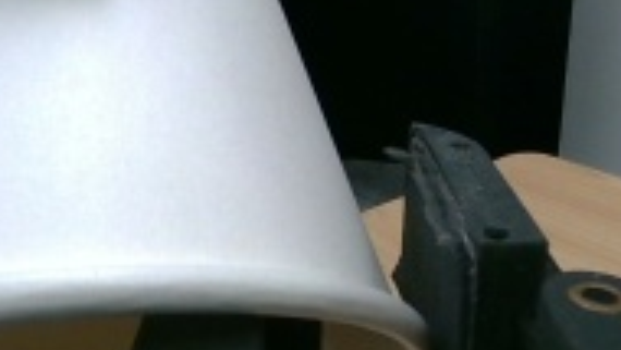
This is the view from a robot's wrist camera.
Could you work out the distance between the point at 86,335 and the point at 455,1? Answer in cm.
125.6 centimetres
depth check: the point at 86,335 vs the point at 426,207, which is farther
The point at 86,335
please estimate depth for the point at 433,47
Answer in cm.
138.5 centimetres
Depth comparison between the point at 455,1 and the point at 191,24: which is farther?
The point at 455,1
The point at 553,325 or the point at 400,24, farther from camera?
The point at 400,24
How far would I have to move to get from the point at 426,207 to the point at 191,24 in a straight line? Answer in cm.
5.1 centimetres
